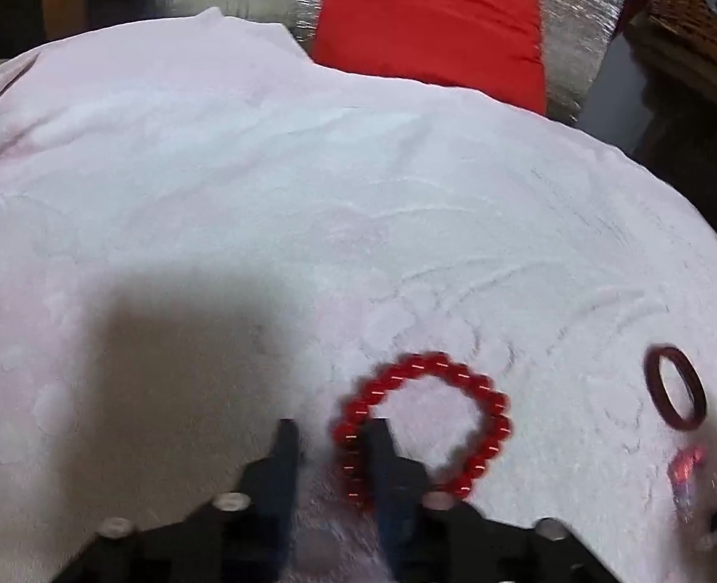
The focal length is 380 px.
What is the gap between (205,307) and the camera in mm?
146

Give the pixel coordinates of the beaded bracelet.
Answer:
(425,426)

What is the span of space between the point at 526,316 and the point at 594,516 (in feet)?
0.311

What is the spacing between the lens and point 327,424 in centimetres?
12.2

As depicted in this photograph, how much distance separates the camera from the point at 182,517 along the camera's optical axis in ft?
0.306

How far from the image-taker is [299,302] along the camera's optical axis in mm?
153

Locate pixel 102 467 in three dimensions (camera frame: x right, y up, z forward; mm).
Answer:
(-87, -58, 97)

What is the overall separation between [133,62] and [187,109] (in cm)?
11.6

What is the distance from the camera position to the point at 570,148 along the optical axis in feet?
1.217

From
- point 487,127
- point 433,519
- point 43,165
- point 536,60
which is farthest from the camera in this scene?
point 536,60

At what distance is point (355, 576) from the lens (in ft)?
0.293

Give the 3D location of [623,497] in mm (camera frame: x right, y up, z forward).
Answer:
(114, -80, 112)

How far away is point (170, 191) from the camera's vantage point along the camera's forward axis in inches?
7.95

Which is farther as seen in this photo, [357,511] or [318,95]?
[318,95]

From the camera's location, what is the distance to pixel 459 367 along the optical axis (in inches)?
5.49

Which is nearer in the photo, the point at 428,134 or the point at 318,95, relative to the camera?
the point at 428,134

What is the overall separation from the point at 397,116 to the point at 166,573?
1.150ft

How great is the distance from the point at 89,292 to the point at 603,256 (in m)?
0.301
